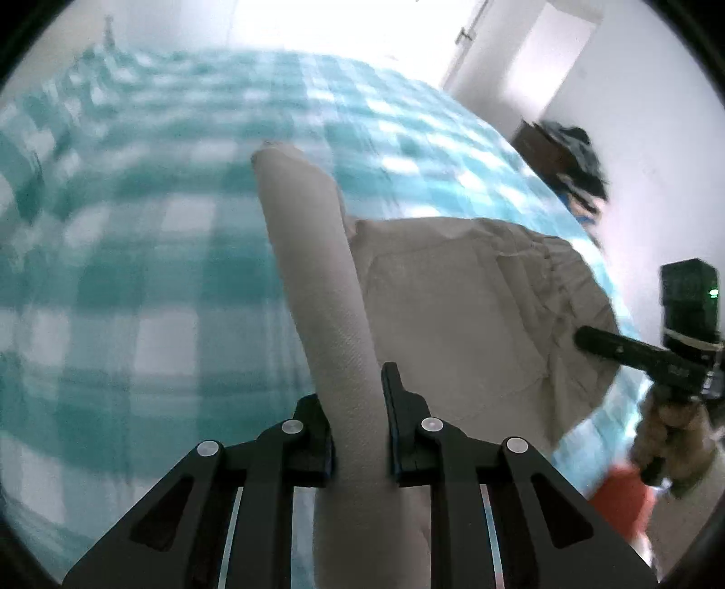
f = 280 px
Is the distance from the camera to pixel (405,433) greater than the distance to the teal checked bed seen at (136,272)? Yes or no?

No

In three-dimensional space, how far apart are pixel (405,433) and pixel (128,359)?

26.1 centimeters

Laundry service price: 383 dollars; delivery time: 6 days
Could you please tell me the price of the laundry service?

383 dollars

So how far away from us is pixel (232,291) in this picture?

26.6 centimeters

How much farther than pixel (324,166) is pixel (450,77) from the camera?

139.4 centimeters

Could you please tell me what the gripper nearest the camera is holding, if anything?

It is holding a grey-brown piece of fabric between its black jaws.

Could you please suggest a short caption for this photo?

Grippers handling fabric over a bed

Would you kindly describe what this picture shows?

A black gripper in the foreground and another held by a hand at the right are lifting a grey-brown piece of fabric above a surface covered in teal and white checks.

